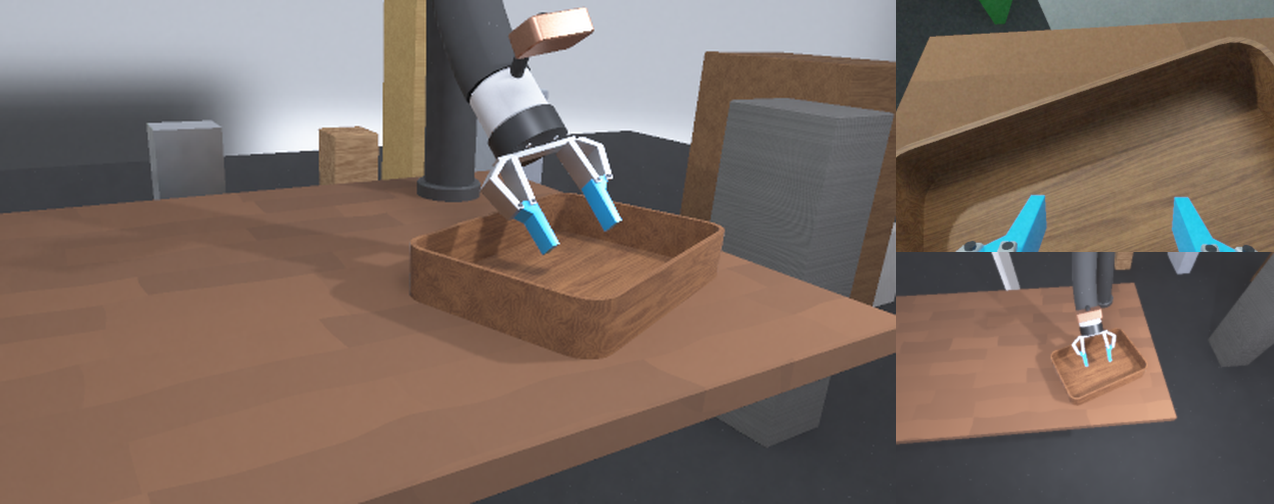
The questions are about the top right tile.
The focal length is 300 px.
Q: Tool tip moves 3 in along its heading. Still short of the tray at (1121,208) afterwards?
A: No
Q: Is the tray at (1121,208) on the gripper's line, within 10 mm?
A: No
